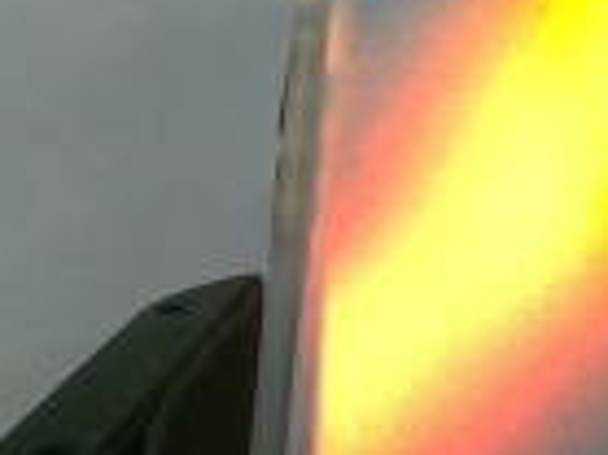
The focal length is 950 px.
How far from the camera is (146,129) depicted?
15.2 centimetres

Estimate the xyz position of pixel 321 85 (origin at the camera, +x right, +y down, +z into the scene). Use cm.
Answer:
(0.2, -1.3, 8.9)

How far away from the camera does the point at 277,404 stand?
3.29 inches

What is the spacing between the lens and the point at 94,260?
0.465 ft

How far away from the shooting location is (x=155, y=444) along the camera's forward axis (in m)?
0.072

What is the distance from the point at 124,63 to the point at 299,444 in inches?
3.58

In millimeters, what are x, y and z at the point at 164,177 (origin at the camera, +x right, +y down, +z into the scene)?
(-19, -7, 147)

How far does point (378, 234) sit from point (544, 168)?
0.052ft

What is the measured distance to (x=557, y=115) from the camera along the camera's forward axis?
0.275ft

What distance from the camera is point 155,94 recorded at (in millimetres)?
155

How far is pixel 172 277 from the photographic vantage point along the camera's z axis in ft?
0.456

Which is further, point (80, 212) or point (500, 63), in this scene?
point (80, 212)

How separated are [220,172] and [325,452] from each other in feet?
0.237

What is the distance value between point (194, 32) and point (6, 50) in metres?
0.027

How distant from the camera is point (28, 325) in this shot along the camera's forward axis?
0.138 meters

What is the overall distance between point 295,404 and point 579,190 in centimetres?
3.1

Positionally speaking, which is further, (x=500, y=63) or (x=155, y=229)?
(x=155, y=229)

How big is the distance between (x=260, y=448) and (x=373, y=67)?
0.116 feet

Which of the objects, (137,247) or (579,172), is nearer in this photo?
(579,172)

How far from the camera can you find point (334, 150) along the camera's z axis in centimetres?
8.8

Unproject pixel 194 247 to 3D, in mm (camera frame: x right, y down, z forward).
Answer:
(-14, 3, 141)
